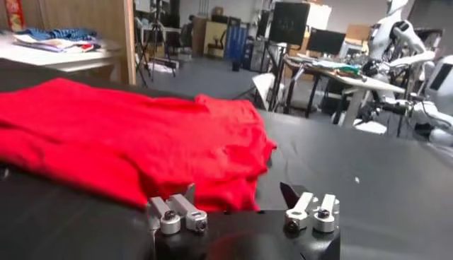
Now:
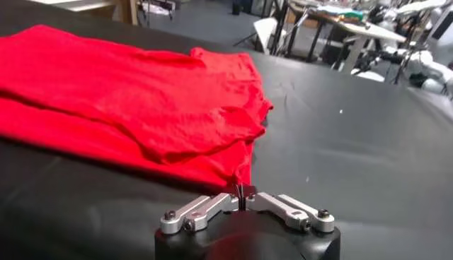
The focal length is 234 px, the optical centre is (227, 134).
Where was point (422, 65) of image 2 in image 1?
[428, 115]
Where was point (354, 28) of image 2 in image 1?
[352, 81]
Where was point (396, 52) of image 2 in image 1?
[398, 103]
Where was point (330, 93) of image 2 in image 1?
[340, 154]
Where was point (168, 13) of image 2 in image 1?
[172, 71]
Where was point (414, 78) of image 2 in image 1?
[420, 128]
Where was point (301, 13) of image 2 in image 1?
[297, 68]
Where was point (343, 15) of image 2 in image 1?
[339, 69]
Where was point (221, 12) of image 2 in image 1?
[221, 69]
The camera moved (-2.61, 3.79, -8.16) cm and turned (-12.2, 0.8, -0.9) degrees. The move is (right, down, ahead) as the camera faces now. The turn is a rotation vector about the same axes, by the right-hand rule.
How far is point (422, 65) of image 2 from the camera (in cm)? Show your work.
Match in image 1: (428, 115)
Lens distortion: small
With the camera's turn undone = (428, 115) rotated by (12.2, -0.8, 0.9) degrees = (431, 67)
Disparity in x = 431 - 422 = 9 px, too small to triangulate
Depth by eye ≈ 124.7 cm
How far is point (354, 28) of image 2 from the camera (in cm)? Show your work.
Match in image 1: (352, 81)
Lens distortion: small
With the camera's turn undone = (352, 81) rotated by (12.2, -0.8, 0.9) degrees = (358, 28)
Disparity in x = 358 - 354 = 4 px, too small to triangulate
Depth by eye ≈ 133.0 cm
